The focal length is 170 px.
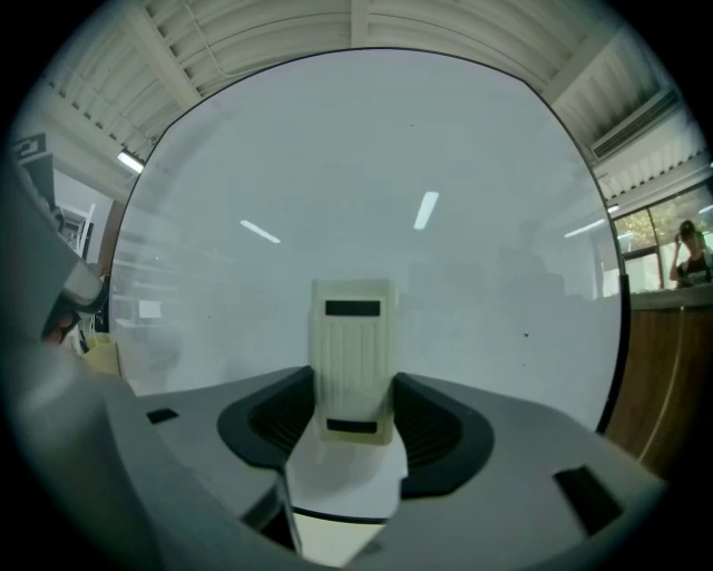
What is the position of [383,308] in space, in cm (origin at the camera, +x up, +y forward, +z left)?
(-1.4, 8.7, -1.6)

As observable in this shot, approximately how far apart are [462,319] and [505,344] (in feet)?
0.18

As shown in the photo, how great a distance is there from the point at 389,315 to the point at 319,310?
0.126 ft

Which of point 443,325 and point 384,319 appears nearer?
point 384,319

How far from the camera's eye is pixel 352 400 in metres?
0.09

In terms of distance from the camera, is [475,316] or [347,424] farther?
[475,316]

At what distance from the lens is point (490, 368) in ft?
0.39

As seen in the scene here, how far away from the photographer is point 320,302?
92mm

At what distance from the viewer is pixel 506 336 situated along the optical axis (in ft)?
0.40

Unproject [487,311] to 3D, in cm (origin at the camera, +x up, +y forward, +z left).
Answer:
(-2.6, 12.7, -12.0)

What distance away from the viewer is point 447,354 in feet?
0.42

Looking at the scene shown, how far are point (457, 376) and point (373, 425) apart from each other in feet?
0.30

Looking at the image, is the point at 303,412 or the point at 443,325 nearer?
the point at 303,412

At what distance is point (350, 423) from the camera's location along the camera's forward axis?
0.09m

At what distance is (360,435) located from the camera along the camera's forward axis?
0.288ft

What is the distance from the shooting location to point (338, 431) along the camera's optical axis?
89 mm

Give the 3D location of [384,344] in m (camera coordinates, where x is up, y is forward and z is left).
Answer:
(-0.033, 0.086, -0.017)

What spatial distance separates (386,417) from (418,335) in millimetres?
69

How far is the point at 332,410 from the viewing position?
89 millimetres

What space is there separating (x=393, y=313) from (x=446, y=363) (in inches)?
3.49

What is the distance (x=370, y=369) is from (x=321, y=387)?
0.03 m
